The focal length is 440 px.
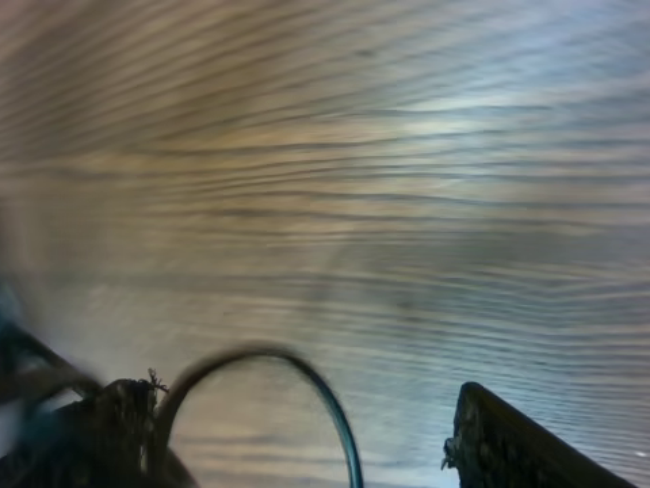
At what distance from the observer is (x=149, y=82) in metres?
0.233

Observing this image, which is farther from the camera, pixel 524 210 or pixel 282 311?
pixel 282 311

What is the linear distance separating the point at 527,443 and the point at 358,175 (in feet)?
0.474

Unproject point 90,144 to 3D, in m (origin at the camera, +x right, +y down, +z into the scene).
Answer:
(-0.142, -0.060, 0.258)

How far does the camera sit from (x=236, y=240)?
23.0 centimetres

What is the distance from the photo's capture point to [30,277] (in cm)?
30.2

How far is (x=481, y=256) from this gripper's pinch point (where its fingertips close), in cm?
11.7

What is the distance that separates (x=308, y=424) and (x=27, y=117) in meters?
0.259

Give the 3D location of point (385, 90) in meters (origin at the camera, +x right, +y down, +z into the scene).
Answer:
(0.025, -0.065, 0.187)

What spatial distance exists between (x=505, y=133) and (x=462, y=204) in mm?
32

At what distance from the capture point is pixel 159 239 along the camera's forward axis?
250 millimetres

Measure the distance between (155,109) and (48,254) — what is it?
0.452ft

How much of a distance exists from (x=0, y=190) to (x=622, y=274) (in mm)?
368

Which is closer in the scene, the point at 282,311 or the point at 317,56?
the point at 317,56

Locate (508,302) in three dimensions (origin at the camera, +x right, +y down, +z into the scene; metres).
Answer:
(0.075, 0.024, 0.184)

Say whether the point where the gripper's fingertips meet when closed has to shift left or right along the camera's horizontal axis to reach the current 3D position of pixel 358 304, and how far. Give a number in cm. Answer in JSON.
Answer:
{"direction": "right", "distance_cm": 2.0}

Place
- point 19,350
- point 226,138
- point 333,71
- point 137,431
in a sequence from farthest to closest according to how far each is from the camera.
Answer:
point 19,350, point 226,138, point 333,71, point 137,431

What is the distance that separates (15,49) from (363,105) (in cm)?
23.5

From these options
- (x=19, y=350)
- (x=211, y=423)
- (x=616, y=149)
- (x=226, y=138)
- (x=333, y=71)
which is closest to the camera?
(x=616, y=149)

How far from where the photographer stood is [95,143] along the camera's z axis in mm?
255

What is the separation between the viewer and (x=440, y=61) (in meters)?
0.177

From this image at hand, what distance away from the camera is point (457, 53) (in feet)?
0.570

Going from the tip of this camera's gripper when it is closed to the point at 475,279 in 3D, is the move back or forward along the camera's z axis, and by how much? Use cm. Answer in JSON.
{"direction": "forward", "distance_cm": 9.2}

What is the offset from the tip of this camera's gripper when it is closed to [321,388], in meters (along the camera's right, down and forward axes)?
(0.002, 0.040, 0.131)

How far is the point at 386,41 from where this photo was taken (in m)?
0.183

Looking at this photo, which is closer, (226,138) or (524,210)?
(524,210)

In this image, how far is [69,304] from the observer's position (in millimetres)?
292
